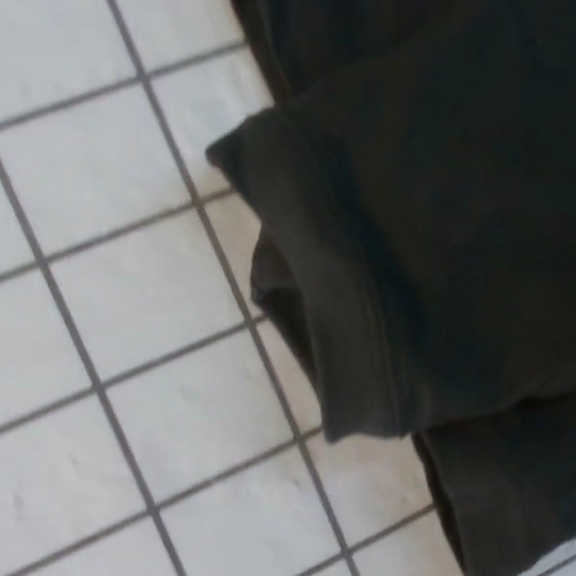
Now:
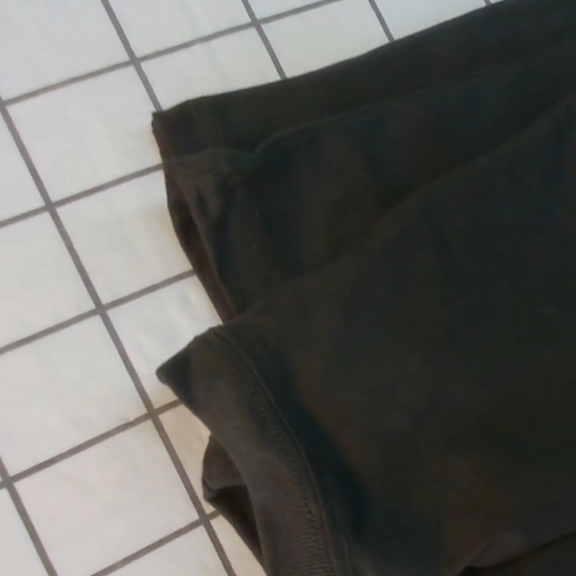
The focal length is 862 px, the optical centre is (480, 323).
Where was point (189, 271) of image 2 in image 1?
[241, 41]
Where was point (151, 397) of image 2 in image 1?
[196, 184]
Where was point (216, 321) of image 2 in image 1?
[269, 102]
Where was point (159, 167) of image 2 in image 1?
out of view
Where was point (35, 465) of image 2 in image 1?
[72, 247]
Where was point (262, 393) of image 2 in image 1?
[321, 190]
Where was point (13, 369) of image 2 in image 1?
[49, 141]
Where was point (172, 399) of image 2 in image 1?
[220, 188]
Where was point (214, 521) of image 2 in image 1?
[260, 326]
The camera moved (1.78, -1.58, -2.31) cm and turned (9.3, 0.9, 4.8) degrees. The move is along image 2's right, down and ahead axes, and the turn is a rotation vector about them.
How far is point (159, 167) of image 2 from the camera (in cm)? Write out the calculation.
In image 1: out of view, so can't triangulate
Depth ~ 30.6 cm
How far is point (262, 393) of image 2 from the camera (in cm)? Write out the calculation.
In image 1: (321, 190)
Lens distortion: small
Without the rotation = (321, 190) rotated by (-9.3, -0.9, -4.8) degrees = (304, 345)
Shift in y = 345 - 393 = -48 px
Pixels from centre = 345 - 323 = 22 px
Depth = (focal length * move down - pixels from centre * move ahead) / shift = (862 * (-1.58) - 22 * (-2.31)) / (-48) = (-1361.96 - (-50.82)) / (-48) = -1311.14 / (-48) = 27.3 cm
